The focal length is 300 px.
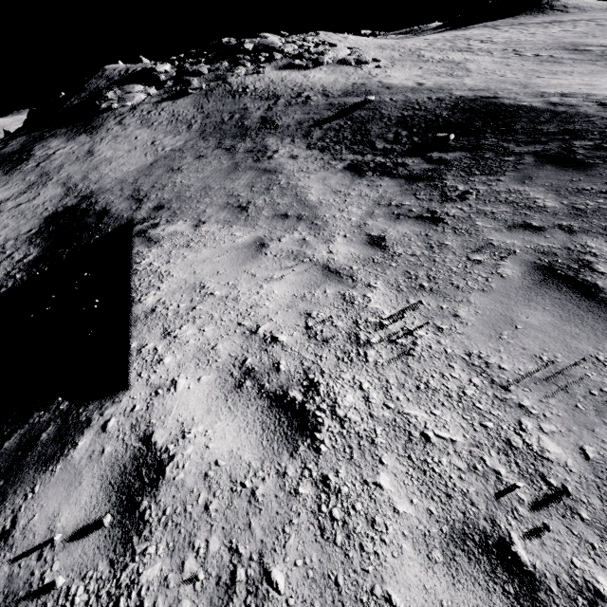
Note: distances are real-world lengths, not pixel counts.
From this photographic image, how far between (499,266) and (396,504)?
3036 millimetres

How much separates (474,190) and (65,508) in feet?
22.0

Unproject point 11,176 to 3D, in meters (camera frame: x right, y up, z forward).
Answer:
(-11.73, 5.09, 12.21)

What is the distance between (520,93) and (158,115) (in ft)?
53.0

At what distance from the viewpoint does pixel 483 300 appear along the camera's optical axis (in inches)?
124

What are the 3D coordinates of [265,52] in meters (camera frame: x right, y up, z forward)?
(-2.69, 17.54, 21.22)

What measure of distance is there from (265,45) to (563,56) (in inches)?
722

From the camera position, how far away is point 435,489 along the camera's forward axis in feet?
5.68

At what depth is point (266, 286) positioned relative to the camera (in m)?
3.80

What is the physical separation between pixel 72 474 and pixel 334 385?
73.6 inches

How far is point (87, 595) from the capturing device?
59.2 inches

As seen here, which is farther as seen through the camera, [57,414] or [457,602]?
[57,414]

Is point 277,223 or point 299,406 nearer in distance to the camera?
point 299,406

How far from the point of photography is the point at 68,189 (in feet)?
35.4

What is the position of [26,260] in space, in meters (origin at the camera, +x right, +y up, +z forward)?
(-7.24, 1.13, 7.92)

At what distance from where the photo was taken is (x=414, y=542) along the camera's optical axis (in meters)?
1.53

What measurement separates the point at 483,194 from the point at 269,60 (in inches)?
844

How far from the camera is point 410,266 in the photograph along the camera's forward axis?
3.96 metres

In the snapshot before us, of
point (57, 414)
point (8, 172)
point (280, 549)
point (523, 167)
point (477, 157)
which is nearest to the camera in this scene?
point (280, 549)

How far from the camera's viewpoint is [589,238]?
12.0 ft

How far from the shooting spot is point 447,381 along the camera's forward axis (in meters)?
2.39

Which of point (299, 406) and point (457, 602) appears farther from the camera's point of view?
point (299, 406)

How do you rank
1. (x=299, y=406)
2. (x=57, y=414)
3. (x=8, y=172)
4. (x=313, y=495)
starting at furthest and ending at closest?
(x=8, y=172) → (x=57, y=414) → (x=299, y=406) → (x=313, y=495)
